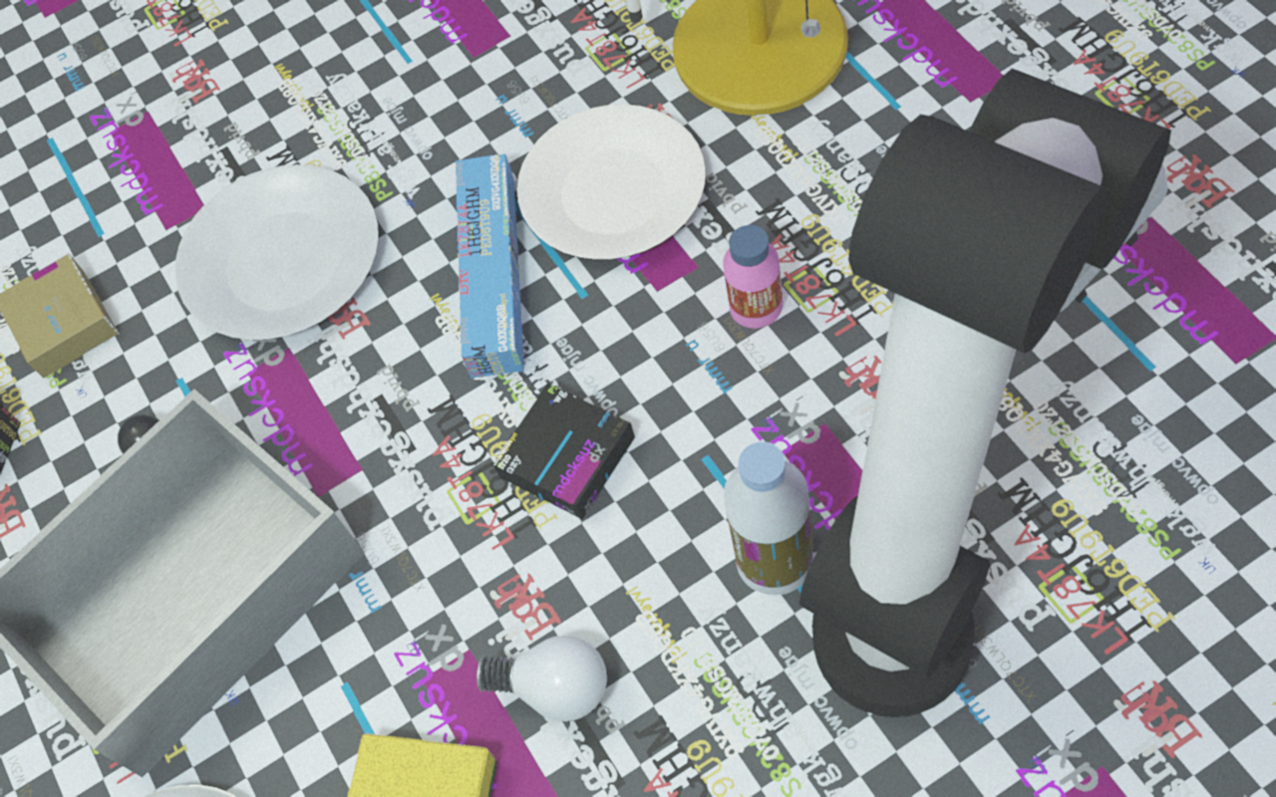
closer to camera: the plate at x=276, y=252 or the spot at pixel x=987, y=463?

spot at pixel x=987, y=463

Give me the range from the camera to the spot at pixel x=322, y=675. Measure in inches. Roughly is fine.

43

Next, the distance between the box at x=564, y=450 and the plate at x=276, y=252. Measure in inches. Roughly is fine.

14

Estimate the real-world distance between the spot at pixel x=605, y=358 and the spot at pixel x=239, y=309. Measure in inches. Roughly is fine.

13

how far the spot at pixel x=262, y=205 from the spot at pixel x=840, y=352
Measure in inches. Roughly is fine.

21

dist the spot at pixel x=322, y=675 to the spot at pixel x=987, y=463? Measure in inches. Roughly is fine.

20

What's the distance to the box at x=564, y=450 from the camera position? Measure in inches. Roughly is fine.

45

